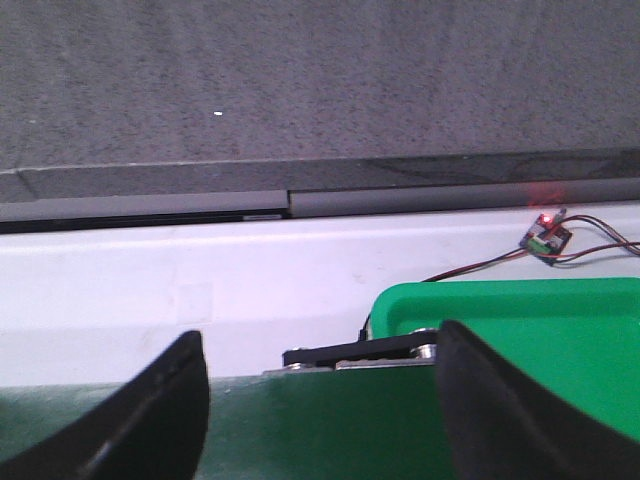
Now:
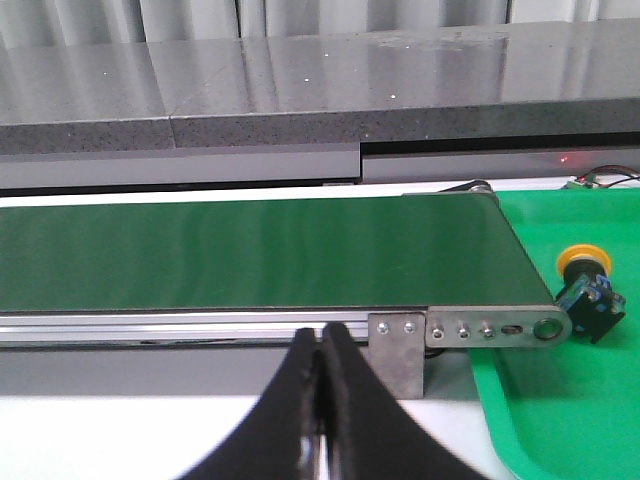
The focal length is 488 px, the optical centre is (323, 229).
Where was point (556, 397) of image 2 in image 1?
out of view
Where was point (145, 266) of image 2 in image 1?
out of view
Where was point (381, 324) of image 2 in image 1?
out of view
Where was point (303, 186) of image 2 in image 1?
[217, 221]
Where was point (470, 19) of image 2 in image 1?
out of view
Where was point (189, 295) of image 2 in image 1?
out of view
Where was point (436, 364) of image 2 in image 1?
out of view
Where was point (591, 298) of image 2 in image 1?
out of view
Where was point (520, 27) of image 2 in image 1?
out of view
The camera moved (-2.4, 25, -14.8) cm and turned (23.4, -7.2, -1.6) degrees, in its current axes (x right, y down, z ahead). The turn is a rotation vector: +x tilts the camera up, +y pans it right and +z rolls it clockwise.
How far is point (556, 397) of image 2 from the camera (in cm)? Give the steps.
In image 1: out of view, so can't triangulate
Estimated depth ≈ 30.8 cm
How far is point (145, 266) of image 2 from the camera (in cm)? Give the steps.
In image 1: out of view, so can't triangulate
Estimated depth ≈ 34.8 cm
